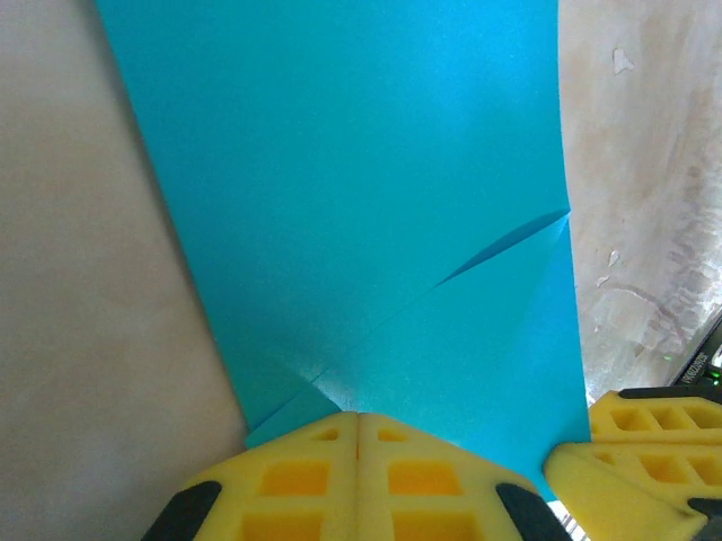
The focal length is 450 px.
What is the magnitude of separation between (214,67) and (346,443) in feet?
0.202

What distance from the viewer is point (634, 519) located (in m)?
0.124

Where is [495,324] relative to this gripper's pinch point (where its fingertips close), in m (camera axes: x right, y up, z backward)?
(0.037, 0.021, -0.025)

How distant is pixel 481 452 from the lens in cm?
13.2

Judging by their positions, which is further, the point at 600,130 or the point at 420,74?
the point at 600,130

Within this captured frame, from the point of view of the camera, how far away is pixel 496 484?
6.3 centimetres

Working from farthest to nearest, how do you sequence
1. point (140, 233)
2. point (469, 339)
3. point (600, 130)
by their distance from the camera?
point (600, 130), point (469, 339), point (140, 233)

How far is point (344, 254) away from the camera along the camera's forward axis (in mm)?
80

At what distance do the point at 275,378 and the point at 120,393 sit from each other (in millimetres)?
25

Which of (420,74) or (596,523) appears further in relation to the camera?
(596,523)

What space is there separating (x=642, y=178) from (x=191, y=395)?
17.6 centimetres

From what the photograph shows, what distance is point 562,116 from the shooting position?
11.6cm

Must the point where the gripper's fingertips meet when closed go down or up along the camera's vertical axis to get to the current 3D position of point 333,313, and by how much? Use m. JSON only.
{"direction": "up", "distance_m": 0.027}

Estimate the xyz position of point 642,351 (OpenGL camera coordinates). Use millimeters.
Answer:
(157, -42, -238)

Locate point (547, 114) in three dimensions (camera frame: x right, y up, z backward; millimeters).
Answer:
(48, 39, -108)

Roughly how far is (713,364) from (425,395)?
1.210 feet

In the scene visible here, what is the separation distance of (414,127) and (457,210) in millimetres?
23

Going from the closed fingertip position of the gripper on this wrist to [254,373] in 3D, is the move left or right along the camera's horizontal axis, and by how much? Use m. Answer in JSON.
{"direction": "left", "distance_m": 0.017}

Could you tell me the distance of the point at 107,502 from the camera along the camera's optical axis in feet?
0.208

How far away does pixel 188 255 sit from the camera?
6.1 centimetres

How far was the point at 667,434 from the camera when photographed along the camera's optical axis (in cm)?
14.0

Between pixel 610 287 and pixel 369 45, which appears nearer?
pixel 369 45

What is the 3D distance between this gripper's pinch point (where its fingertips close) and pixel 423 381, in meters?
0.022

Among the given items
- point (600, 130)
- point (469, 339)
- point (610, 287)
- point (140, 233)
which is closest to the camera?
point (140, 233)

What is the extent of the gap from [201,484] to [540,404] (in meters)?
0.113

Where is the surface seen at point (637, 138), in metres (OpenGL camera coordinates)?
(0.099, 0.048, -0.153)

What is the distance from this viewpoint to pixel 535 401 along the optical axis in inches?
5.50
